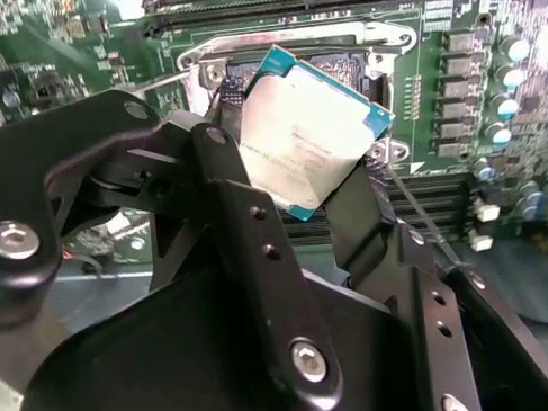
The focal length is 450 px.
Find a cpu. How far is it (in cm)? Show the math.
Position in the image: (310, 133)
Endpoints: (242, 104), (352, 170)
Span in the image = sqrt((352 - 242)**2 + (170 - 104)**2) = 128 px
Physical span ~ 4.3 cm
Depth = focal length * physical span / span in the image = 450 * 4.3 / 128 = 15.1 cm
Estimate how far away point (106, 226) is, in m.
0.247
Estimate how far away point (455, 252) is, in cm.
24.5
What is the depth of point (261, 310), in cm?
6.6
